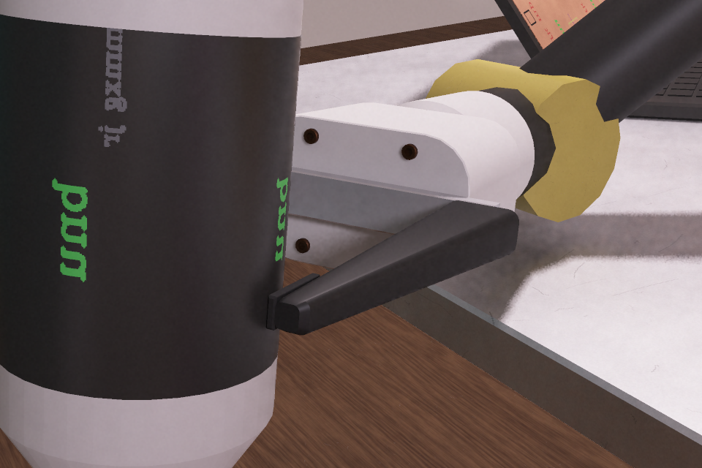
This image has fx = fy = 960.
Q1. Please report the distance between the lens and the surface at x=140, y=163.
A1. 6.7 in or so.

Q2. Is the surface at x=441, y=337 set back farther from the camera than the surface at x=282, y=297?
A2. yep

Q3. How far does the camera sit from the surface at x=34, y=333?
A3. Looks like 7.2 in.

Q4. Which one is more in the foreground, the surface at x=586, y=386 or the surface at x=287, y=138?
A4. The nearer one is the surface at x=287, y=138.

